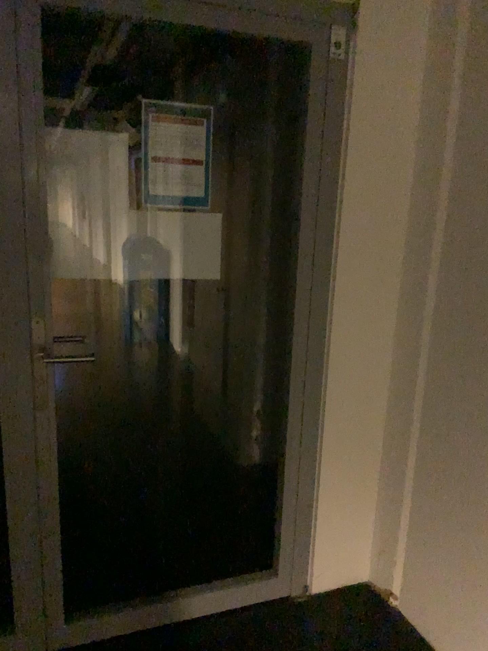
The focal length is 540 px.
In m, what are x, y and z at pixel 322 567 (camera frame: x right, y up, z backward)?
(0.31, -0.98, -2.13)

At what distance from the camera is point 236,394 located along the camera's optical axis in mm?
3207

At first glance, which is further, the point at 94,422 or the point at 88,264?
the point at 94,422

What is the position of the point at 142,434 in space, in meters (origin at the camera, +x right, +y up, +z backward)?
(-0.64, -0.74, -3.45)

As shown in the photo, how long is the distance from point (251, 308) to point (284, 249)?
14.5 inches

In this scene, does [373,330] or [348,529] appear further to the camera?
[348,529]

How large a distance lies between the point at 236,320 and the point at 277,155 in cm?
94

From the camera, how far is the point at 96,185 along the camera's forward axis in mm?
1573

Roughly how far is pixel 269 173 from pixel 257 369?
104cm

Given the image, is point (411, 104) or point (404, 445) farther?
point (404, 445)

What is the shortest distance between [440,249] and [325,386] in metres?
0.60

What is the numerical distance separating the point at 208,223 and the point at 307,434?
32.7 inches

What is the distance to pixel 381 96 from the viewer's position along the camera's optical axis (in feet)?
5.72

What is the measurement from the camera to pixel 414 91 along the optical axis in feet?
5.86

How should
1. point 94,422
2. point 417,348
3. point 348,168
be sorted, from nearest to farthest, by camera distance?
point 348,168 → point 417,348 → point 94,422

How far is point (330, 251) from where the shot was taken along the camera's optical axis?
1.83 m

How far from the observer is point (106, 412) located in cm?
380

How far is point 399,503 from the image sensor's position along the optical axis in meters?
2.01

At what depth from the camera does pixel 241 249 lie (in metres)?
2.89

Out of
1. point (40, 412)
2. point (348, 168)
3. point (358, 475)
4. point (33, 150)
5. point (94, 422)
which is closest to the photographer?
point (33, 150)

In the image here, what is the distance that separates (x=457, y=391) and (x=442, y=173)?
703 millimetres

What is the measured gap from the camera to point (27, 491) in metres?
1.66

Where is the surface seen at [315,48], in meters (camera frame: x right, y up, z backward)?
(0.23, 0.85, -1.70)
